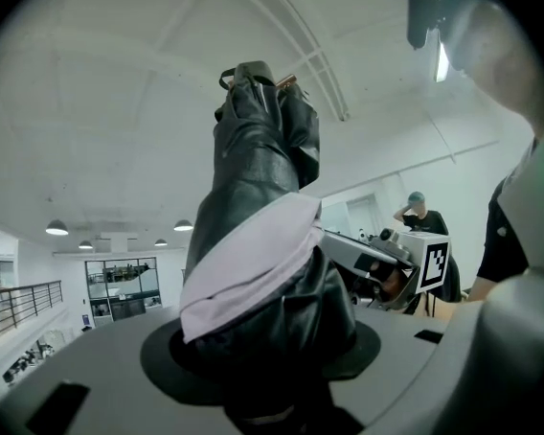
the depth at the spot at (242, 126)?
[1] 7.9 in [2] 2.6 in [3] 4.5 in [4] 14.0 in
3
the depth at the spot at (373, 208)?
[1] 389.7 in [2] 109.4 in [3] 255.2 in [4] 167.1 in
4
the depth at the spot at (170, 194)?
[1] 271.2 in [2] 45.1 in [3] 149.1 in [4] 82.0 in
3
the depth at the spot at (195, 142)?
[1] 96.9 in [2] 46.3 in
1
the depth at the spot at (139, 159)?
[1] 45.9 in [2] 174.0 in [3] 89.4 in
3
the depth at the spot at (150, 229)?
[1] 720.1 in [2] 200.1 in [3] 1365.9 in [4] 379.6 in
2
